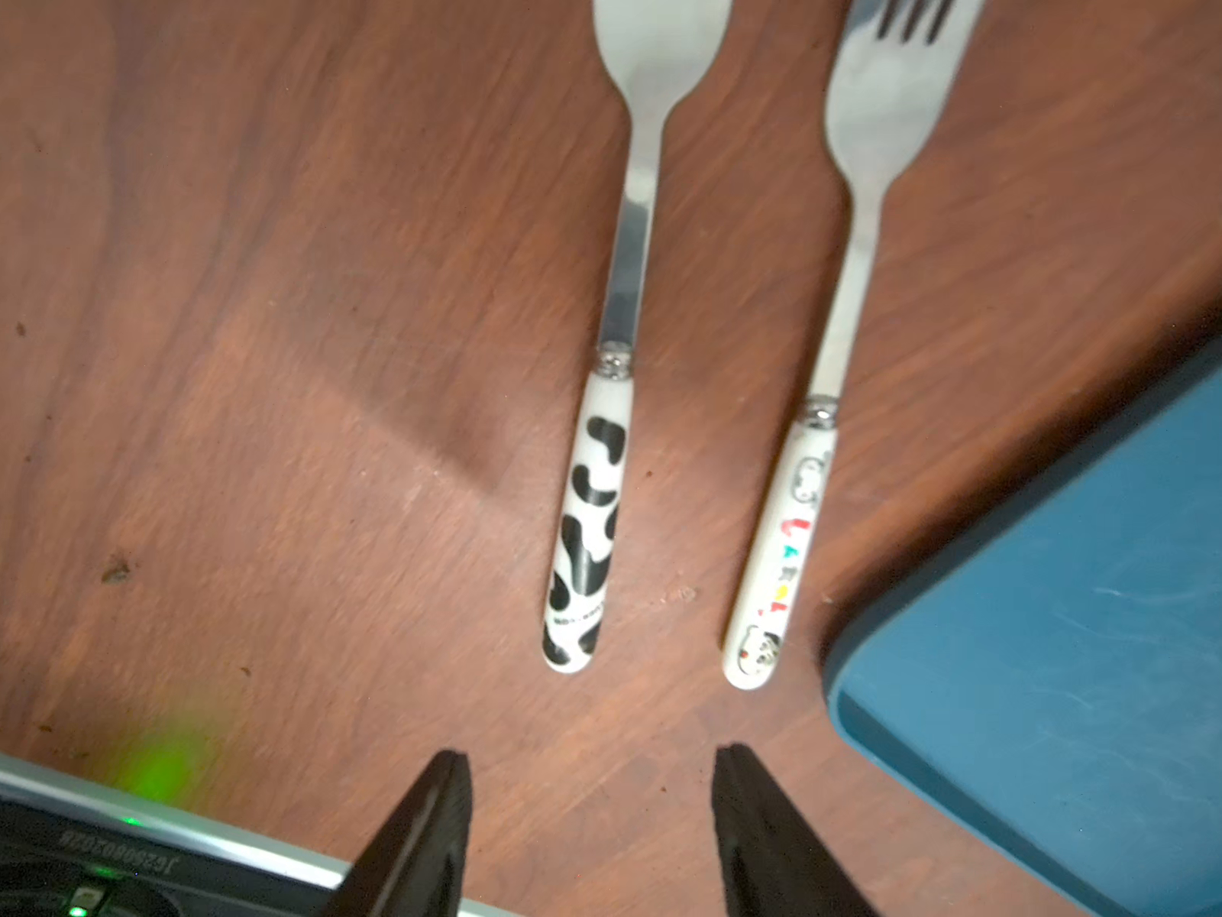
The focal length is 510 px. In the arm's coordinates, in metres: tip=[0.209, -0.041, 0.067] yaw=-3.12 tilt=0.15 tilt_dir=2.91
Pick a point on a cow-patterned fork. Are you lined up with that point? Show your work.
Cow-patterned fork: pixel (589, 523)
Spot straight below the gripper: (577, 593)
Offset right in the picture ≈ 0.003 m
Offset up in the picture ≈ 0.020 m
Picture right, in the arm's axes = (cos(yaw), sin(yaw)) = (cos(-3.12), sin(-3.12)) = (-1.000, -0.022)
Picture up, in the arm's axes = (-sin(yaw), cos(yaw)) = (0.022, -1.000)
Move = offset right × picture right + offset up × picture up = 0.003 × (-1.000, -0.022) + 0.020 × (0.022, -1.000) = (-0.003, -0.020) m
Goal = tip + move = (0.209, -0.041) + (-0.003, -0.020) = (0.206, -0.061) m
Length of the move = √((-0.003)² + (-0.020)²) = 0.02022 m
Lined up (within 0.02 m)? 0.02022 ≥ 0.02, so no
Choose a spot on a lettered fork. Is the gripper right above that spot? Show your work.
Lettered fork: pixel (787, 540)
Spot straight below the gripper: (577, 593)
Offset right in the picture ≈ 0.053 m
Offset up in the picture ≈ 0.011 m
Picture right, in the arm's axes = (cos(yaw), sin(yaw)) = (cos(-3.12), sin(-3.12)) = (-1.000, -0.022)
Picture up, in the arm's axes = (-sin(yaw), cos(yaw)) = (0.022, -1.000)
Move = offset right × picture right + offset up × picture up = 0.053 × (-1.000, -0.022) + 0.011 × (0.022, -1.000) = (-0.053, -0.012) m
Goal = tip + move = (0.209, -0.041) + (-0.053, -0.012) = (0.156, -0.053) m
Length of the move = √((-0.053)² + (-0.012)²) = 0.054 m
Lined up (within 0.02 m)? 0.054 ≥ 0.02, so no
